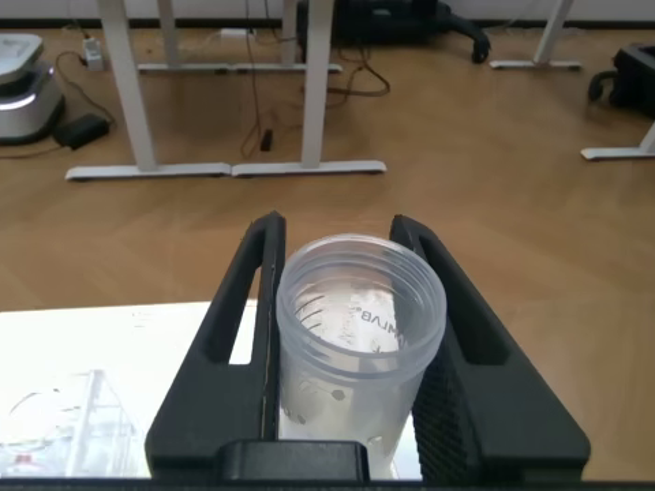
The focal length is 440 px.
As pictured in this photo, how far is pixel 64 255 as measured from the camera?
4.255 feet

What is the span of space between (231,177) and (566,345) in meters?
1.207

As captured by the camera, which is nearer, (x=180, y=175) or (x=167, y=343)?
(x=167, y=343)

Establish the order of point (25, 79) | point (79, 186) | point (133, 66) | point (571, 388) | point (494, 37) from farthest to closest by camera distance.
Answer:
1. point (494, 37)
2. point (25, 79)
3. point (79, 186)
4. point (133, 66)
5. point (571, 388)

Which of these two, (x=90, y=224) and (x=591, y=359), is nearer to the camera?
(x=591, y=359)

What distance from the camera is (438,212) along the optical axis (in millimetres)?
1592

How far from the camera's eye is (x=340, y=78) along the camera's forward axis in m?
2.333

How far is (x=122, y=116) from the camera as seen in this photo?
1907 mm

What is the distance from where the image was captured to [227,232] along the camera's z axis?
1427 millimetres

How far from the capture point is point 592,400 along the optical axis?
3.615ft

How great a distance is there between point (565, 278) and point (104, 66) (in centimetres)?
233.3

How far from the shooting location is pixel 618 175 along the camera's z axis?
1.848m

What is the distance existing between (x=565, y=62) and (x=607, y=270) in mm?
1782

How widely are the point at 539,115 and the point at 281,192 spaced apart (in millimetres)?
1397

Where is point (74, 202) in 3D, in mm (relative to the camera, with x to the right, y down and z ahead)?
(-873, -148, 1474)

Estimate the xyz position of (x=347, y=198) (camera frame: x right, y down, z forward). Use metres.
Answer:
(0.069, -0.170, 1.610)

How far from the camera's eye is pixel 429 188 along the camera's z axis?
5.546 feet

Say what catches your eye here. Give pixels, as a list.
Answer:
- emptied tube (358, 328)
